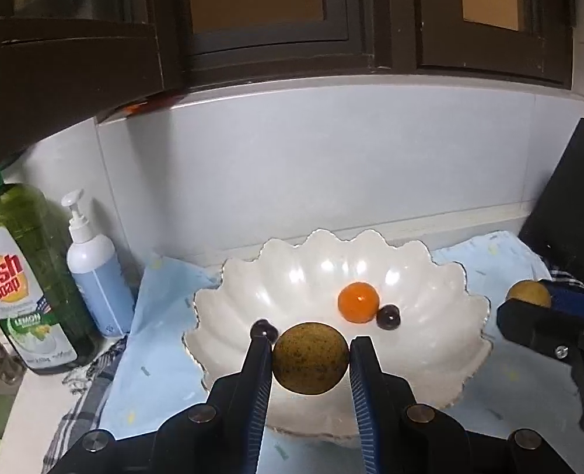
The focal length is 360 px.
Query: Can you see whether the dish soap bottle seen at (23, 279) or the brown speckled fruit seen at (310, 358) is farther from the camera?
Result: The dish soap bottle
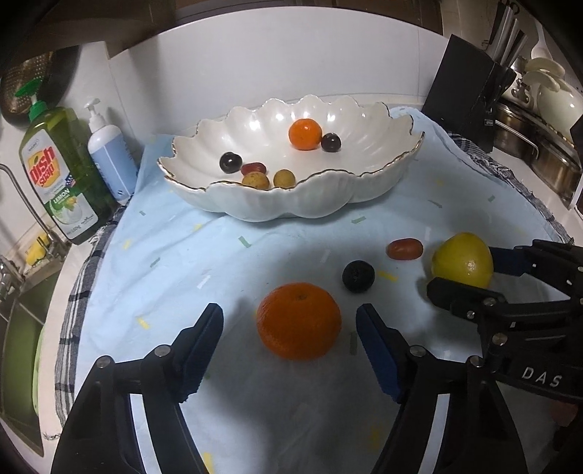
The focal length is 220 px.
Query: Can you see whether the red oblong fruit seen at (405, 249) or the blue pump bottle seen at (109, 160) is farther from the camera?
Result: The blue pump bottle
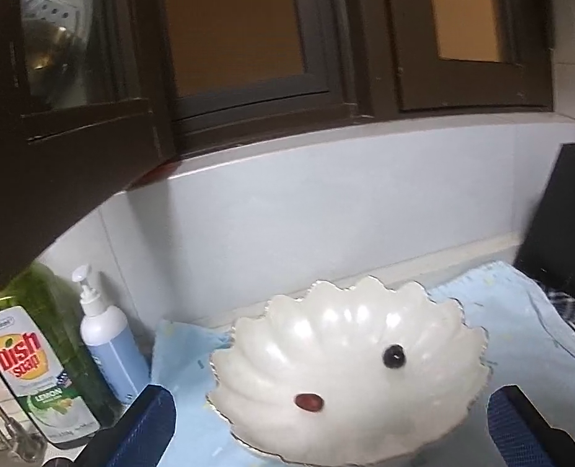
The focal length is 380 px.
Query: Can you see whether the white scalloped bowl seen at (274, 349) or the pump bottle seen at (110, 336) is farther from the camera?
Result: The white scalloped bowl
